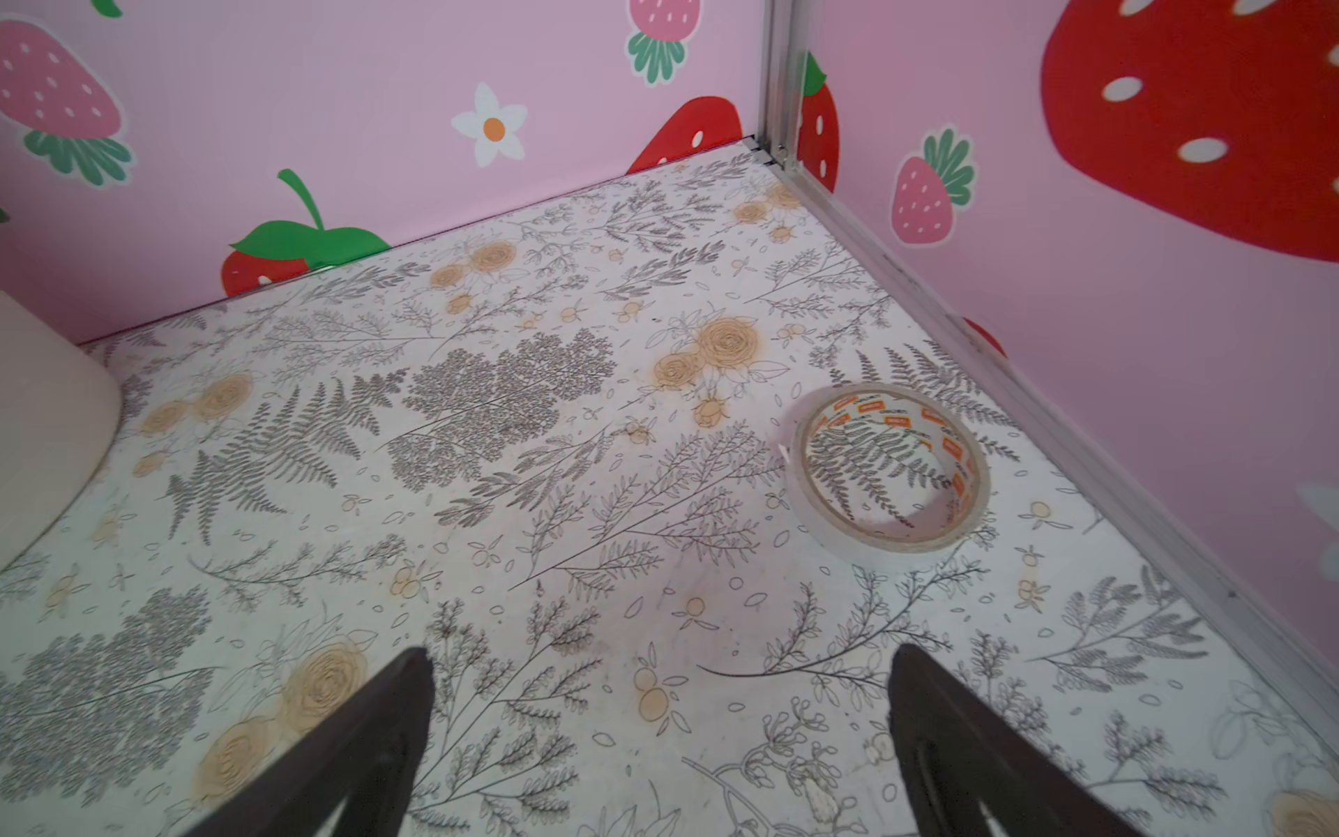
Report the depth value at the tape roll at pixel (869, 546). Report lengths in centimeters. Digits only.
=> 20.6
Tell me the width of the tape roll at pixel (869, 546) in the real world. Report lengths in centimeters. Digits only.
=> 9.4
